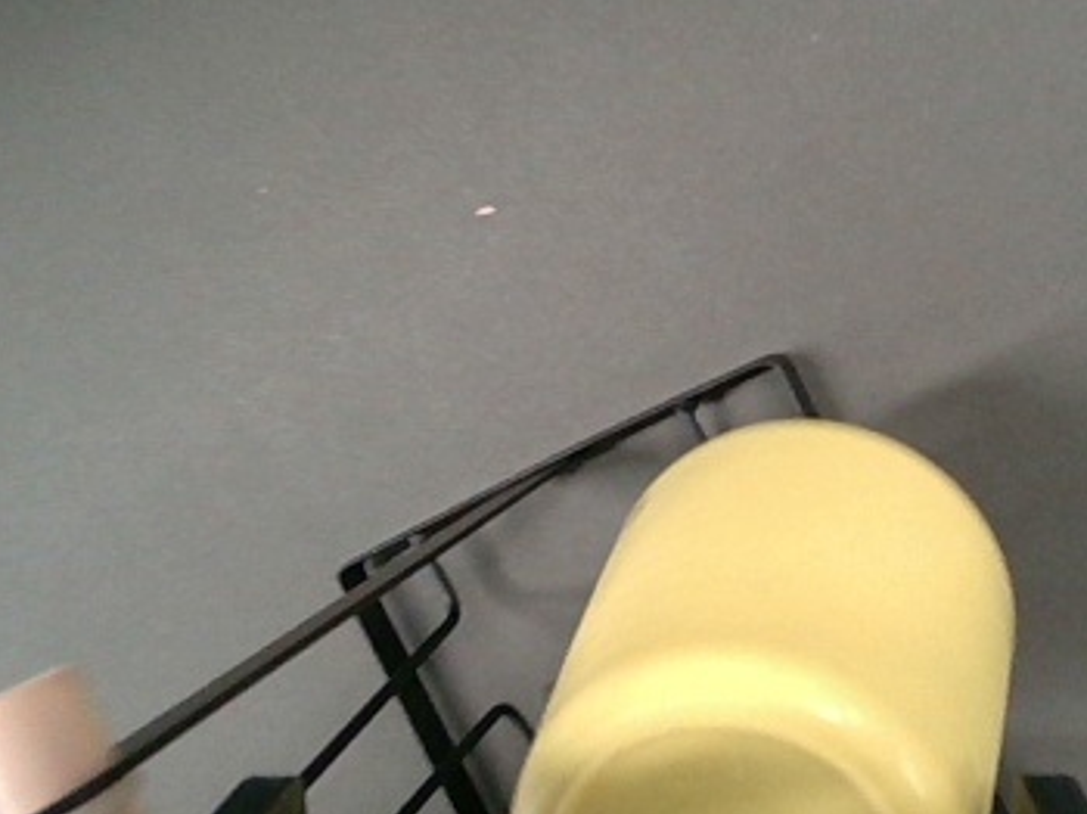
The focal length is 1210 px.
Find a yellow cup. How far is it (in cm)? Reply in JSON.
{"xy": [753, 796], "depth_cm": 14.2}
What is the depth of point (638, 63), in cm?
28.5
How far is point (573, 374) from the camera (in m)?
0.300
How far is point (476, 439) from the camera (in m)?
0.308
